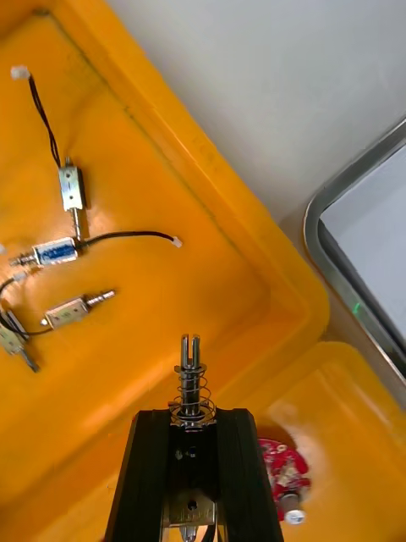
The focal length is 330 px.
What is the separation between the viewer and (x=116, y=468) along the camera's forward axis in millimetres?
214

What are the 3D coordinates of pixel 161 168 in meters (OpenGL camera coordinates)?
(-0.025, 0.071, -0.251)

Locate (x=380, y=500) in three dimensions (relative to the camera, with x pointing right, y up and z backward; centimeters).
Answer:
(16.9, -21.7, -30.1)

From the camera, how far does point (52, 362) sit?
264mm

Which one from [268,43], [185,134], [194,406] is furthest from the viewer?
[268,43]

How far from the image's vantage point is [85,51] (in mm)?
226

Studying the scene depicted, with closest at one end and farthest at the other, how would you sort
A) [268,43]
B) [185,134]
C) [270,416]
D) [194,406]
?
1. [194,406]
2. [185,134]
3. [268,43]
4. [270,416]

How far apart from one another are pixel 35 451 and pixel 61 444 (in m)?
0.023

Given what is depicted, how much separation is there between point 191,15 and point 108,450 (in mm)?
324

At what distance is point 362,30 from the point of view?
250 mm

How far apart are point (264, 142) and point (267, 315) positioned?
0.132 meters

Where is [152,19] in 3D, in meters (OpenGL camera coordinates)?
(-0.031, 0.177, -0.239)

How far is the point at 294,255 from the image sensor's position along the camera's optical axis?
19.9 centimetres

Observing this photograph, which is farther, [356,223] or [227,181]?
[356,223]

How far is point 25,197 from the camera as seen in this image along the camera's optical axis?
0.809 ft

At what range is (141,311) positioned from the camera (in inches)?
10.40

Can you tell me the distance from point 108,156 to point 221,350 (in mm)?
168

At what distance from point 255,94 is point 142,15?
0.099 meters

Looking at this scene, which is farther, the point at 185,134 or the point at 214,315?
the point at 214,315

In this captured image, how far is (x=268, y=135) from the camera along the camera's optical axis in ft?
0.837

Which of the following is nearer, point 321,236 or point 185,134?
point 185,134

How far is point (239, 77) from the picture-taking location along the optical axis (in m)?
0.249

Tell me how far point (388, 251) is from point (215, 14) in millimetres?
227
